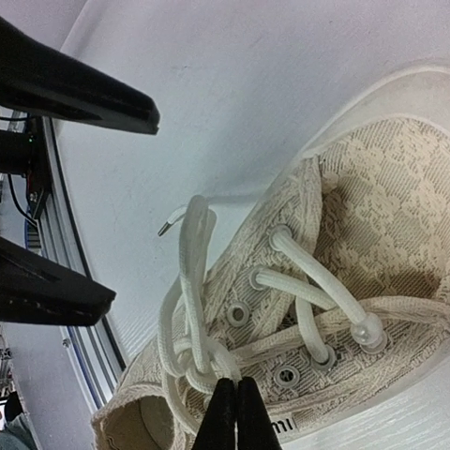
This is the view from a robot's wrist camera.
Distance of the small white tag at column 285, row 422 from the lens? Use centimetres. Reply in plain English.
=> 9.8 cm or so.
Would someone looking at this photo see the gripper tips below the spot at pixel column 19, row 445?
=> No.
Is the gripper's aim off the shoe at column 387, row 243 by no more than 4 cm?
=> No.
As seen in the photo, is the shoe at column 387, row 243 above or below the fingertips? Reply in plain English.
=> In the photo, the shoe at column 387, row 243 is above the fingertips.
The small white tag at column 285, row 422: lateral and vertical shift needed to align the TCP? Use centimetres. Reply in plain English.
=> 1.4 cm to the right and 1.7 cm down to line up with the small white tag at column 285, row 422.
